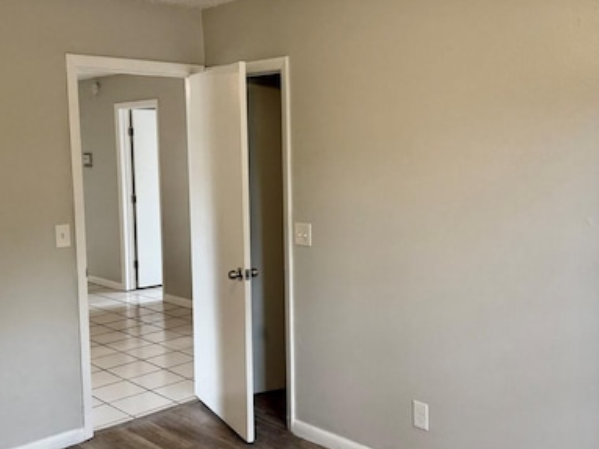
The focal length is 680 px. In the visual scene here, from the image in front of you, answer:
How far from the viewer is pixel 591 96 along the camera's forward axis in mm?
2476

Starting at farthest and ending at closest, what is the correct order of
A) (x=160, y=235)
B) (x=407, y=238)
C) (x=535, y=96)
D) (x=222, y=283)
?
1. (x=160, y=235)
2. (x=222, y=283)
3. (x=407, y=238)
4. (x=535, y=96)

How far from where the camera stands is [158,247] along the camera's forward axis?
7.79 meters

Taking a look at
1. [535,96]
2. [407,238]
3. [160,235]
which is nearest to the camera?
[535,96]

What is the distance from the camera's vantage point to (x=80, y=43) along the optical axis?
356 centimetres

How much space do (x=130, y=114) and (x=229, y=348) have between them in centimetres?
432

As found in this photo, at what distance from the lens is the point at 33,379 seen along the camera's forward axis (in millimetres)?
3501

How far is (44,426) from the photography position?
140 inches

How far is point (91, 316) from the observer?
652 cm

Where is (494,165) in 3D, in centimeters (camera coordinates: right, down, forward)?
(80, -24, 278)

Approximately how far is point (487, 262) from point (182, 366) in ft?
9.25

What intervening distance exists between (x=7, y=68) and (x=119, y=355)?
8.73 ft

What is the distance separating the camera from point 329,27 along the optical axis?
3.35 metres

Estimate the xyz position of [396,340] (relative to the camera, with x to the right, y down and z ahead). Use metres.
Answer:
(0.46, 0.55, 3.23)

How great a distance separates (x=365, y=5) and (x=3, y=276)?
2.19 metres

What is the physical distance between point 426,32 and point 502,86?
457 millimetres

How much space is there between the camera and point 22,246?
3402 mm

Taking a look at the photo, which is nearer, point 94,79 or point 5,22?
point 5,22

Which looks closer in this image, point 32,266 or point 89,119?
point 32,266

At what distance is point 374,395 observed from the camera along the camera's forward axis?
3.36 meters

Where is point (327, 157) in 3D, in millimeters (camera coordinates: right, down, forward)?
(141, -340, 3431)

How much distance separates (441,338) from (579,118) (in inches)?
43.9

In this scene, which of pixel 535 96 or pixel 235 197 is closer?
pixel 535 96
